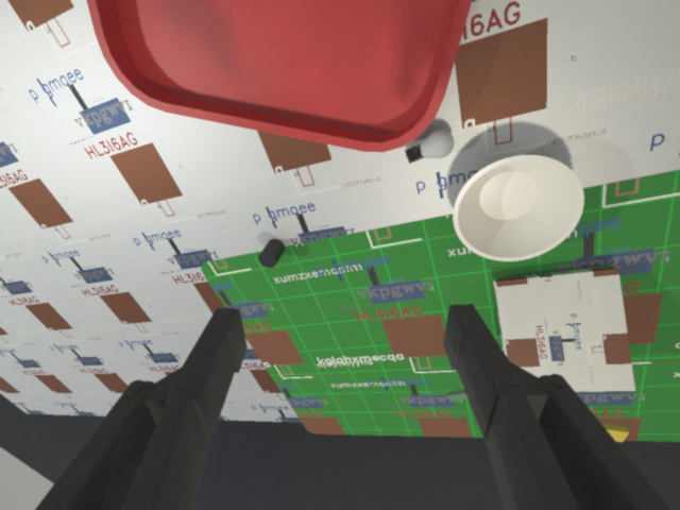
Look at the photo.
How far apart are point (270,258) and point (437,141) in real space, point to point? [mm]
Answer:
184mm
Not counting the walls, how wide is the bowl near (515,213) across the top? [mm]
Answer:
80mm
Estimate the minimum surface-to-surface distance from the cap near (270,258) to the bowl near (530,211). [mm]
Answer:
166mm
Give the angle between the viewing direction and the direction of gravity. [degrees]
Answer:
37°
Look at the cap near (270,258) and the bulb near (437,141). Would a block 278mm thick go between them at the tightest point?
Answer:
nope
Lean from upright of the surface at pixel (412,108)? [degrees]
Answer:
90°
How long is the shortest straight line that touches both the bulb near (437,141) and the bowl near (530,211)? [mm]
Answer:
25mm
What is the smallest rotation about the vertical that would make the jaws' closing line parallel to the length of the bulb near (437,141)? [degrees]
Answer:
25°
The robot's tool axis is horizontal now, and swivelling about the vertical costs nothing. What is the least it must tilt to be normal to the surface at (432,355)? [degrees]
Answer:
90°
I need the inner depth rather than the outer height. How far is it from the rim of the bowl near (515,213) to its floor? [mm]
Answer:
28mm
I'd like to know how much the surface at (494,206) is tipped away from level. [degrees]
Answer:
0°
